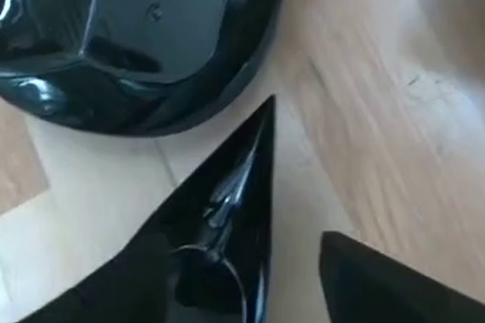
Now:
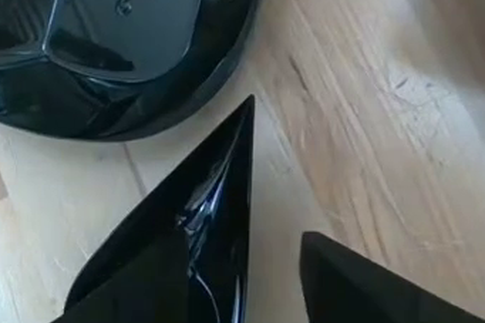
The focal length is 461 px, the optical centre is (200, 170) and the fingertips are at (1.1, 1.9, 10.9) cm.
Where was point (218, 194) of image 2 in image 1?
[242, 186]
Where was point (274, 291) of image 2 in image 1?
[296, 276]
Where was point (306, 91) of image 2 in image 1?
[324, 89]
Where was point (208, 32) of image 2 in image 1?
[233, 35]
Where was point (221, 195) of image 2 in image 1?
[245, 187]
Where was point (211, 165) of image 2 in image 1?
[235, 160]
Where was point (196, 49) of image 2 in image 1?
[222, 52]
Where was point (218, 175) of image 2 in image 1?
[242, 169]
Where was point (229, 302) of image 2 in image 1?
[254, 284]
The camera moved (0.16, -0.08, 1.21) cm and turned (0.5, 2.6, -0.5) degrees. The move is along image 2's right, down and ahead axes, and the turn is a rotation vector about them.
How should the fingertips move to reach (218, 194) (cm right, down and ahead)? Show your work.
In image 1: (242, 186)
Lens distortion: small
Corrected for the turn = (242, 186) rotated by (-0.5, -2.6, 0.5) degrees = (221, 190)
Disparity in y = 190 - 194 = -4 px, too small to triangulate
Estimated depth: about 11.3 cm
Right of the camera = (x - centre x) * depth / focal length = (218 - 200) * 11.3 / 461 = 0.4 cm
Down from the camera = (y - centre y) * depth / focal length = (194 - 170) * 11.3 / 461 = 0.6 cm
Offset = (right, down, depth) - fingertips = (0.4, 0.6, 11.3) - (1.1, 1.9, 10.9) = (-0.7, -1.3, 0.4) cm
Between the fingers? maybe
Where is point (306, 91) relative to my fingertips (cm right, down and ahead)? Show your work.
In image 1: (324, 89)
Lens distortion: small
Corrected for the turn = (324, 89) rotated by (-0.5, -2.6, 0.5) degrees = (302, 95)
Disparity in x = 302 - 306 = -4 px, too small to triangulate
Estimated depth: about 12.7 cm
Right of the camera = (x - centre x) * depth / focal length = (306 - 200) * 12.7 / 461 = 2.9 cm
Down from the camera = (y - centre y) * depth / focal length = (91 - 170) * 12.7 / 461 = -2.2 cm
Offset = (right, down, depth) - fingertips = (2.9, -2.2, 12.7) - (1.1, 1.9, 10.9) = (1.8, -4.1, 1.8) cm
Between the fingers? no
